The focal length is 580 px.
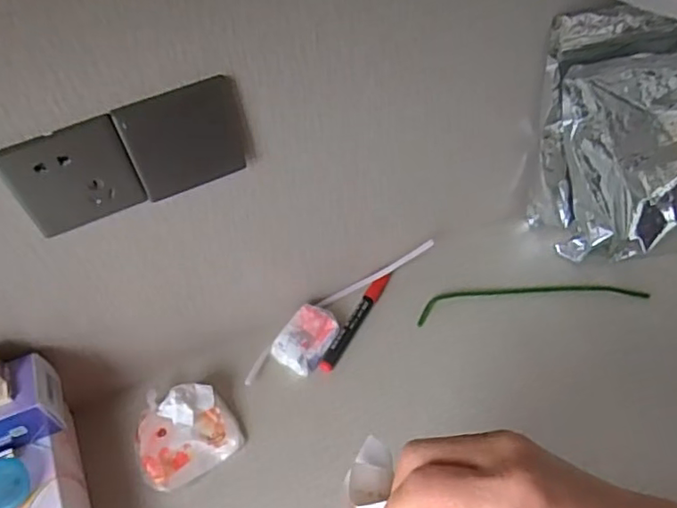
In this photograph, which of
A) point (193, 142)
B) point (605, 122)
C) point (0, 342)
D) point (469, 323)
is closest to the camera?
point (193, 142)

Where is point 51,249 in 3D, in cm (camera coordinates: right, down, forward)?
(-23.4, -0.3, 47.4)

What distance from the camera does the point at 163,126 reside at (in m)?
0.434

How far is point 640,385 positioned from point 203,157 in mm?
507

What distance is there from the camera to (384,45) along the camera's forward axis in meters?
0.473

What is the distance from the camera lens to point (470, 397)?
0.632 m

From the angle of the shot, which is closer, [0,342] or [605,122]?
[0,342]

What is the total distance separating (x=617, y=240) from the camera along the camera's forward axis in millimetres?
674

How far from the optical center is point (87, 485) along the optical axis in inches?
23.59

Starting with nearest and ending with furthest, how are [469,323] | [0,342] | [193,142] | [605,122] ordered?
1. [193,142]
2. [0,342]
3. [605,122]
4. [469,323]

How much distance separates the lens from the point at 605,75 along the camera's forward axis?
56.8 cm

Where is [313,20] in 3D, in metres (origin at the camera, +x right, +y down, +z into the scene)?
(-0.019, -0.171, 0.425)

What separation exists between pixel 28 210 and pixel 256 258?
22.5 cm

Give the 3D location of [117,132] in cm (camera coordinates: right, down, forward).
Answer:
(-15.8, -8.7, 41.6)

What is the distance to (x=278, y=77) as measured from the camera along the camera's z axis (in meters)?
0.447

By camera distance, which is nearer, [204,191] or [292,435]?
[204,191]

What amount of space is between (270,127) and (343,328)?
275 millimetres

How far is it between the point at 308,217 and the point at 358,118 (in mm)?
117

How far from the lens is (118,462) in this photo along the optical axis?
23.89 inches

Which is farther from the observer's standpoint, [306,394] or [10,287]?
[306,394]

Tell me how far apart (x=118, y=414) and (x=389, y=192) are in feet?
1.245

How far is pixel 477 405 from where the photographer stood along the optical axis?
2.058ft

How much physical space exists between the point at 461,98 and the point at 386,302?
0.249 meters
